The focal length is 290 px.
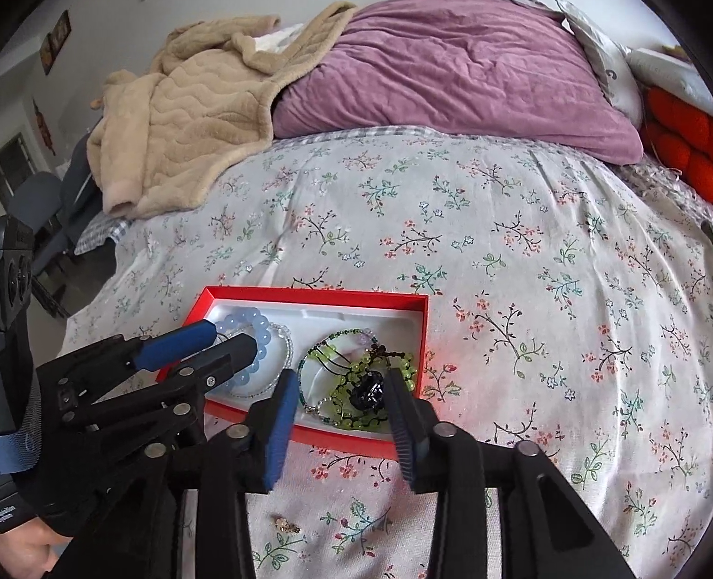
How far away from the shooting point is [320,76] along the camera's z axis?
0.470 metres

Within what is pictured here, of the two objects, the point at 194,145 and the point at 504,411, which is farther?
the point at 194,145

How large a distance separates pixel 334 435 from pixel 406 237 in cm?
20.9

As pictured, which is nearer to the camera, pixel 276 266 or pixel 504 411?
pixel 504 411

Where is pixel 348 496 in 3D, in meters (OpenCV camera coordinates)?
(-0.003, 0.128, 0.143)

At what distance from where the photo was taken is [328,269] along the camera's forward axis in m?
0.280

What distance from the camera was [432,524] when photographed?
11.7 centimetres

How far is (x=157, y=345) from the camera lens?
0.416ft

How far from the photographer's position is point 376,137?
0.409 meters

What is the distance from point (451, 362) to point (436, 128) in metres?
0.442

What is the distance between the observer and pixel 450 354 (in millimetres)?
200

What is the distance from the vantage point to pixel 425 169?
1.048 ft

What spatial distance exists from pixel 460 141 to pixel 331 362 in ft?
1.229

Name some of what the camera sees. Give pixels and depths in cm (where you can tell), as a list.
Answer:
- blue bracelet (258, 323)
- dark pendant (370, 392): 15.2 cm
- green jewelry (346, 386): 16.3 cm

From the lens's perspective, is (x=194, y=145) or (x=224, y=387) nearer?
(x=224, y=387)

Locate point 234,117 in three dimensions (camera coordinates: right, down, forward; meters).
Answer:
(-0.253, -0.371, 0.483)

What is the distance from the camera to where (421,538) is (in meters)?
0.113
